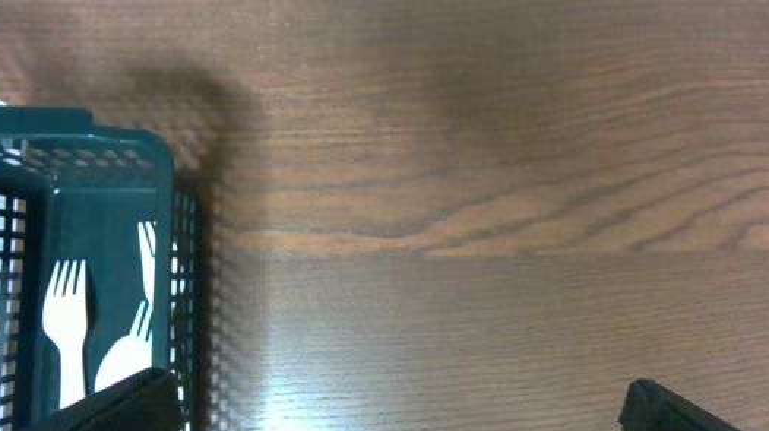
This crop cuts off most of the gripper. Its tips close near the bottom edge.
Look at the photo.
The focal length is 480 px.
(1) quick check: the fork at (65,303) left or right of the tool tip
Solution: left
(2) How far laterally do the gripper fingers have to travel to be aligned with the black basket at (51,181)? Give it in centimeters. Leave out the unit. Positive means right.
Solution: -22.0
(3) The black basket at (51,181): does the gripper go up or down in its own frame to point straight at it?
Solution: down
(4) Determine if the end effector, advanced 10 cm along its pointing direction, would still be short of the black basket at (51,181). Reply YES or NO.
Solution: YES
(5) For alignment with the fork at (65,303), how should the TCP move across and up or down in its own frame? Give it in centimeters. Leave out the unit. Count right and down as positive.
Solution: -21.1, 9.0
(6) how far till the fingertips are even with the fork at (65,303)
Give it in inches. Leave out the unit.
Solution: 7.1
